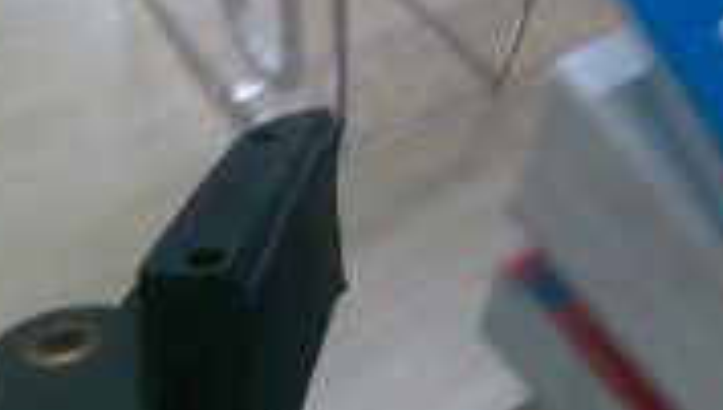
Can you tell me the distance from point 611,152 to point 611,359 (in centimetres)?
4.3

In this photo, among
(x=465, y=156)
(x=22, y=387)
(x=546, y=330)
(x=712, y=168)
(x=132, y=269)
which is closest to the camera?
(x=22, y=387)

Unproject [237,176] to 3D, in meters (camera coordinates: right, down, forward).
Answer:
(-0.011, -0.003, 0.086)

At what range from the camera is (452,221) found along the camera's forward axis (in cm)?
25.7

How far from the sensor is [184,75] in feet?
0.933

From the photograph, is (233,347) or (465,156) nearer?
(233,347)

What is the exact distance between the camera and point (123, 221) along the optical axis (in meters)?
0.250

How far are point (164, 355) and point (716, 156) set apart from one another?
10.0 centimetres

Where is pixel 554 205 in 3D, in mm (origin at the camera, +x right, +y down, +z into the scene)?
(36, 0, 164)

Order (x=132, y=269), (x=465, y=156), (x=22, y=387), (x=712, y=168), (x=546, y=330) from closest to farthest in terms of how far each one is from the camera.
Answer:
(x=22, y=387)
(x=712, y=168)
(x=546, y=330)
(x=132, y=269)
(x=465, y=156)

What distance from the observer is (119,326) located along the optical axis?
0.232ft

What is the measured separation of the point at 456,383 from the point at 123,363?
16.9cm

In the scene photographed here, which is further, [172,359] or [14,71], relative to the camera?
[14,71]

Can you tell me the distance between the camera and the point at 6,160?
26.0 centimetres

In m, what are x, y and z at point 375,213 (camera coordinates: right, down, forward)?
(0.005, 0.002, 0.257)

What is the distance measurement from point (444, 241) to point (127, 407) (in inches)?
7.64

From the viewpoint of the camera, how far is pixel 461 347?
0.764ft

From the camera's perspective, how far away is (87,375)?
0.066 metres

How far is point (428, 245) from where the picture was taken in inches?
9.88

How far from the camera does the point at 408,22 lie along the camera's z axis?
0.308 m

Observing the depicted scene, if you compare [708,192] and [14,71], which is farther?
[14,71]
